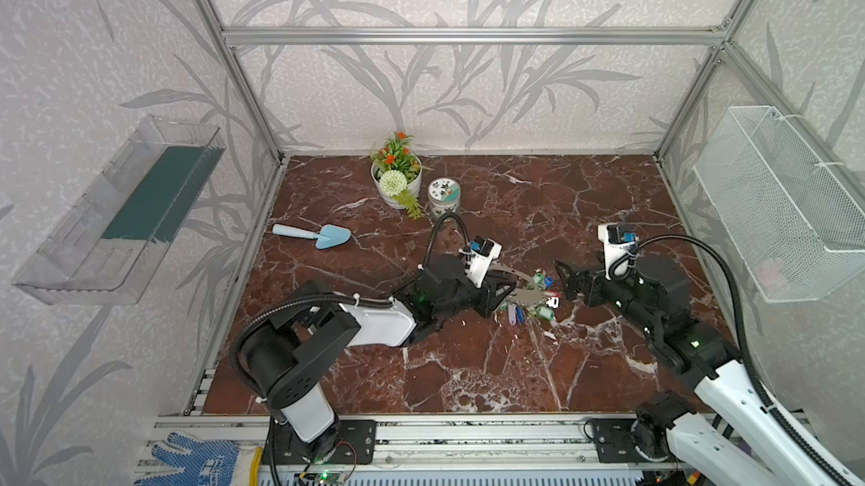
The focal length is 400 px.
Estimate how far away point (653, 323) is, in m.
0.596
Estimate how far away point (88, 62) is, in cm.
64.1
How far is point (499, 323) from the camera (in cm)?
90.2
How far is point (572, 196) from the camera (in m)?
1.142
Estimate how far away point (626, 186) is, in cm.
116.8
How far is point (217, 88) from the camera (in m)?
0.991
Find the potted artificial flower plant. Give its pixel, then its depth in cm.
(395, 171), 98.9 cm
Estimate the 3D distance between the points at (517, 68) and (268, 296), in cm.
83.8
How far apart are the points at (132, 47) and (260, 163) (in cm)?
51.7
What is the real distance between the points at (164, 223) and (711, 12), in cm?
119.6
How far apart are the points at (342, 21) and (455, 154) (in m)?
0.497
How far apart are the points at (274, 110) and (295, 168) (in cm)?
17.6
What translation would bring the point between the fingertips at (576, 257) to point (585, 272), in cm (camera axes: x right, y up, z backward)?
-1.4, -0.8, 9.6
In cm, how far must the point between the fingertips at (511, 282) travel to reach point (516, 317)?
10.0
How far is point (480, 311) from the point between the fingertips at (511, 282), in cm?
10.5
